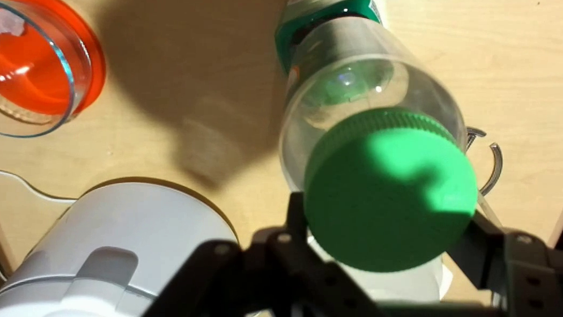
**Question:** Which one's nearer, pixel (x=483, y=177) or pixel (x=454, y=244)?
**Answer:** Pixel (x=454, y=244)

**Question:** Looking at this photo, is pixel (x=304, y=273) or pixel (x=21, y=224) farther from where the picture was taken?
**Answer:** Pixel (x=21, y=224)

**Question:** Calculate the distance from pixel (x=454, y=244) to pixel (x=483, y=177). A rough figure will do. Don't use digits.
**Answer:** Four hundred seventy-three millimetres

**Question:** Check whether pixel (x=546, y=294) lies at a greater depth than pixel (x=471, y=70). (Y/N)
**Answer:** N

**Question:** What distance is pixel (x=171, y=48) from the camera at? A rough figure will do. Don't use digits.
**Answer:** Four hundred eighty-nine millimetres

**Question:** Kindly provide the distance between pixel (x=304, y=273) and pixel (x=171, y=48). A rough figure will do. Don't use digits.
**Answer:** Four hundred forty-six millimetres

